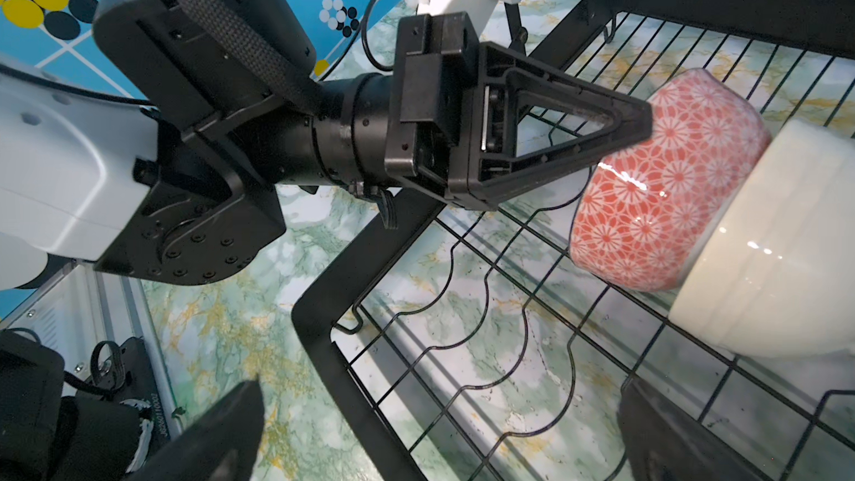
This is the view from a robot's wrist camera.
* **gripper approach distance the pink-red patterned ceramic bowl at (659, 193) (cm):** 9
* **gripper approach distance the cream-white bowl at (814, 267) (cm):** 6
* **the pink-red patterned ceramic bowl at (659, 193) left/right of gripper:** right
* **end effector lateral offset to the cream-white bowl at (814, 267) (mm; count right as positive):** 152
